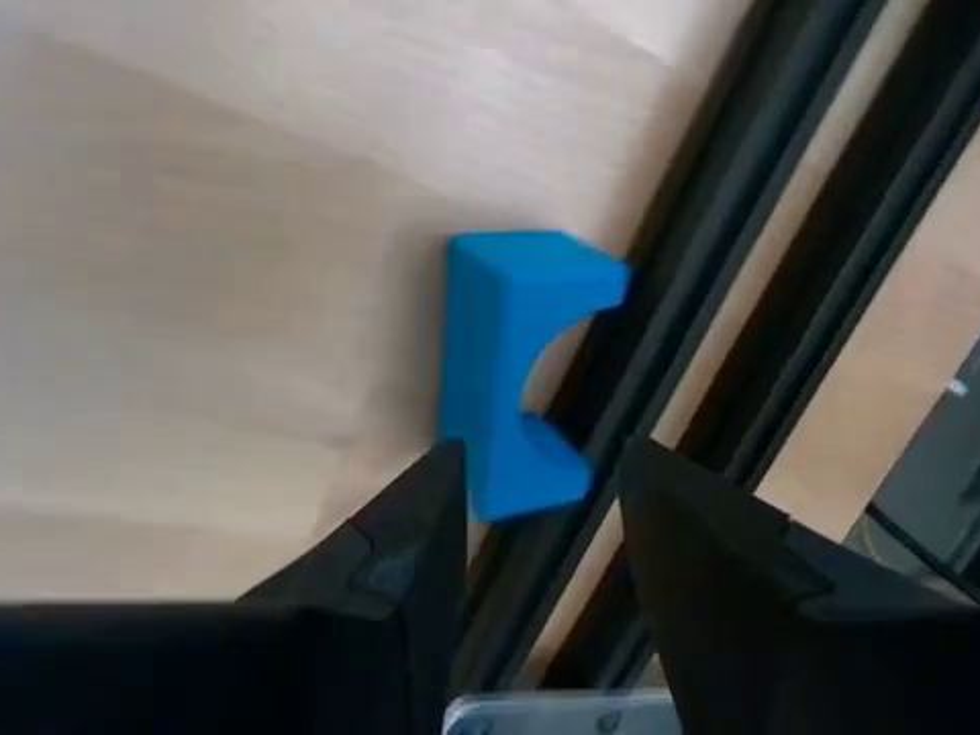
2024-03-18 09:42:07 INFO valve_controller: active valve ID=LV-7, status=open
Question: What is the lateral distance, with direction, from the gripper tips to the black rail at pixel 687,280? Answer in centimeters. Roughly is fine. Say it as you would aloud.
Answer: right by four centimetres

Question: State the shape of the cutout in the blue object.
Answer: The cutout is a rounded, roughly semicircular notch.

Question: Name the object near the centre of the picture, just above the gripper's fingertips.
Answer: A blue arch-shaped block

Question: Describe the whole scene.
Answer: A gripper's two dark fingers reach up from the bottom of the view towards a blue block with a curved cutout. The block sits on a pale wooden surface, beside long black rails that run diagonally across the right side. Part of a grey area with a dark cable shows at the right edge.

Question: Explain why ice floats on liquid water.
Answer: Ice floats because water expands as it freezes, making ice less dense than liquid water.

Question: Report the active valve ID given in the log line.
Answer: LV-7

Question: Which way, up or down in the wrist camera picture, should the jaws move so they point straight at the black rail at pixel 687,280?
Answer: up

